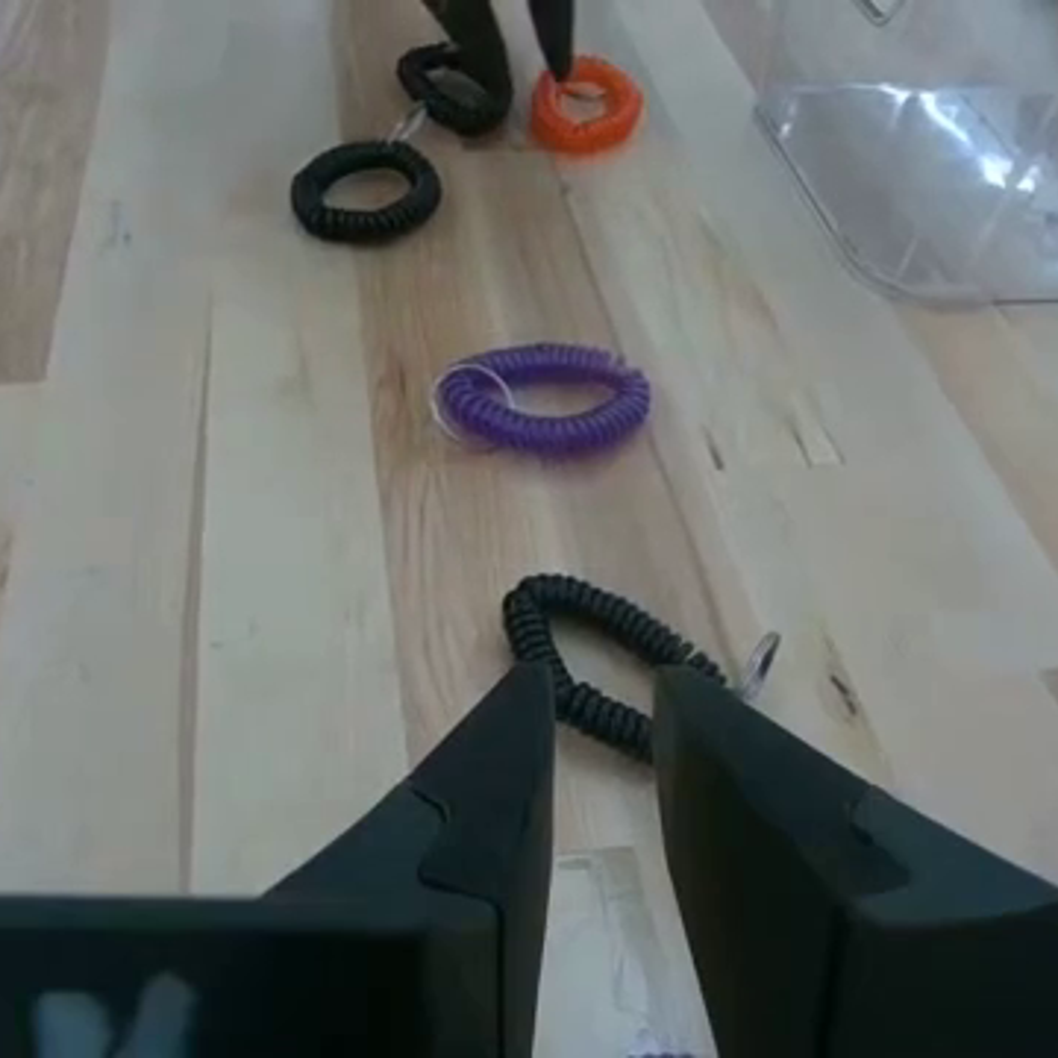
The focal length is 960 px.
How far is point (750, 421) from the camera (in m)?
0.275
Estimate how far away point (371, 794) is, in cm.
19.5
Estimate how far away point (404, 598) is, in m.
0.225
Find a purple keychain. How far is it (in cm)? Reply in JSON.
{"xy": [480, 383], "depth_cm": 26.9}
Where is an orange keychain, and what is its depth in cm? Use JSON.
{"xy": [577, 136], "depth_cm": 35.1}
